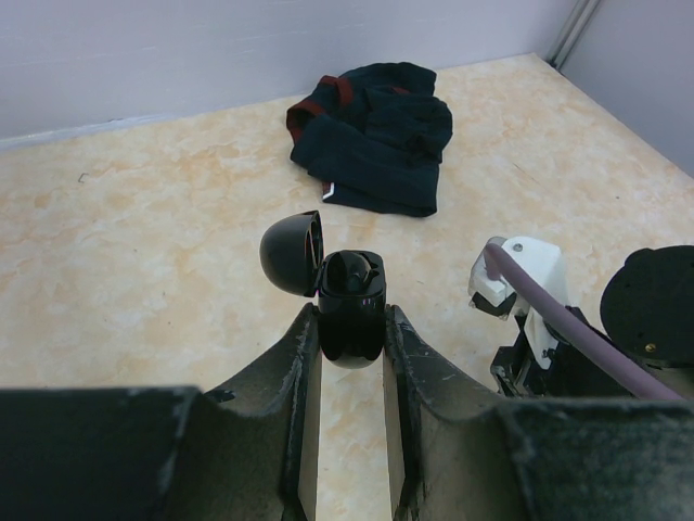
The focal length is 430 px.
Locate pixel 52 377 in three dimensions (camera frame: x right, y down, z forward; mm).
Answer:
(-244, 94, 341)

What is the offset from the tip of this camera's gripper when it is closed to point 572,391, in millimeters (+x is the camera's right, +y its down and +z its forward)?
(135, 62, 112)

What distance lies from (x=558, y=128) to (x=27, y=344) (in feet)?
2.424

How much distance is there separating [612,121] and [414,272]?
1.701 ft

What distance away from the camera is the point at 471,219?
522 millimetres

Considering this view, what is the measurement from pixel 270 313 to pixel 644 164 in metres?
0.622

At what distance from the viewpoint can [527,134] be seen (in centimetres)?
65.0

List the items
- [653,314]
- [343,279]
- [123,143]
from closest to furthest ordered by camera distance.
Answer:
[343,279] → [653,314] → [123,143]

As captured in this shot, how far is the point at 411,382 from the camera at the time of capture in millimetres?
85

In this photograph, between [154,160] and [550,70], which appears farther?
[550,70]

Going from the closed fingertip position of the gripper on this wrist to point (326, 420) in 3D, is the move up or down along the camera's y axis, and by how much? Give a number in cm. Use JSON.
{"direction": "down", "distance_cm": 11.5}

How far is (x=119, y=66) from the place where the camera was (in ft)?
1.547

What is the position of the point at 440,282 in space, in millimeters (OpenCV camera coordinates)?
(96, 23, 460)

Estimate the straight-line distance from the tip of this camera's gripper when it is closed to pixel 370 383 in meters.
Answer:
0.250

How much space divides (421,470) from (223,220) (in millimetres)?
426

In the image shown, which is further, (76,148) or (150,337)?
(76,148)

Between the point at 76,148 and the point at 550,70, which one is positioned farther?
the point at 550,70

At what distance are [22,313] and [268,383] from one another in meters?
0.395

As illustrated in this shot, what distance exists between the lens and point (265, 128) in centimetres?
55.9

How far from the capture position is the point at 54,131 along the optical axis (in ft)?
1.614

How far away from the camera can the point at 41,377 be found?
13.37 inches

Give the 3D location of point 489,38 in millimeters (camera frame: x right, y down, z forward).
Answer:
(237, -384, 725)

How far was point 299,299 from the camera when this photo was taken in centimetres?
42.0

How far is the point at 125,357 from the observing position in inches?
14.15

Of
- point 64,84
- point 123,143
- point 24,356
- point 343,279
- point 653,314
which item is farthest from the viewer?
point 123,143

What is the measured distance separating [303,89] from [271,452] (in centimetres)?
62.7

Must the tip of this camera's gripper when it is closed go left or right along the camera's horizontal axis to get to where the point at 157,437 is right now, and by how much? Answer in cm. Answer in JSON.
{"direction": "left", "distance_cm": 1.6}
